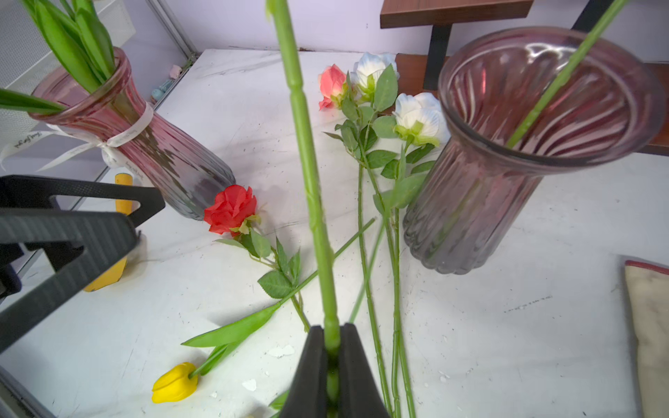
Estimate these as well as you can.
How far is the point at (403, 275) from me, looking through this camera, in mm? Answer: about 297 mm
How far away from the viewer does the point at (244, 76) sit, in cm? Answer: about 55.6 cm
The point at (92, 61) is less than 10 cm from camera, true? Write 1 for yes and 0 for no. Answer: 0
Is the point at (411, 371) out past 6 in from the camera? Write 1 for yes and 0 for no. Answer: 1
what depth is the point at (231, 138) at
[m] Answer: about 0.470 m
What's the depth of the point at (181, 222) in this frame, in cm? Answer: about 40.0 cm
